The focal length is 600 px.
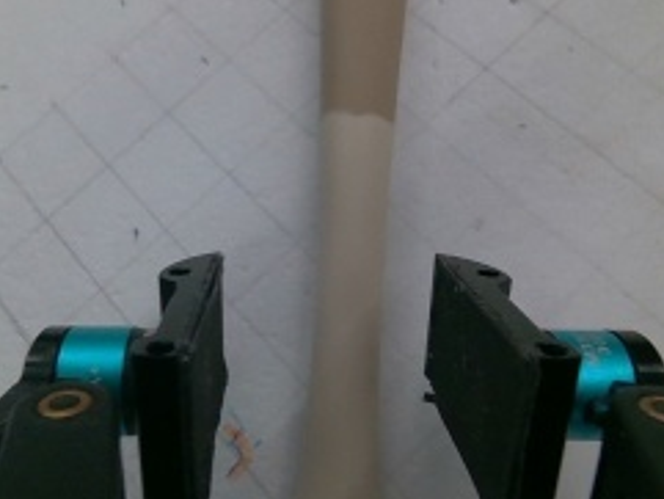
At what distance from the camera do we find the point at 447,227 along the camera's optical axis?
131 mm

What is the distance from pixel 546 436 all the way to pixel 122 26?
0.141 meters

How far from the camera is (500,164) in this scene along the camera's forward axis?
0.135 meters

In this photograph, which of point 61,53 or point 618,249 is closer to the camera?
point 618,249

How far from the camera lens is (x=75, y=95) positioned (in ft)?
0.488

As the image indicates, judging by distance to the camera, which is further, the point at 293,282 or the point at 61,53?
the point at 61,53

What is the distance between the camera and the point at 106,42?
0.503 ft

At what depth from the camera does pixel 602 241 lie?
0.128 meters

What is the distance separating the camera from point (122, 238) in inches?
5.31

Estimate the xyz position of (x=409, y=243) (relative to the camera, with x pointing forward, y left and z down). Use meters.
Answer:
(0.130, -0.016, -0.001)

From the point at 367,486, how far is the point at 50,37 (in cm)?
13.8

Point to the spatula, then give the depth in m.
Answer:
(356, 221), 0.132 m

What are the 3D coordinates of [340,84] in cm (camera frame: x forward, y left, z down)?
(14.3, -0.1, -3.9)

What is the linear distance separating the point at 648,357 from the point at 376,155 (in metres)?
0.073

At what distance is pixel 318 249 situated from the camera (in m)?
0.131

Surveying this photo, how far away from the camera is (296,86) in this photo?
0.145 metres

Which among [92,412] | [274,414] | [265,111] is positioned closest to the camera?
[92,412]

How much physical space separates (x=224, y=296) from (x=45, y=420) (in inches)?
2.68
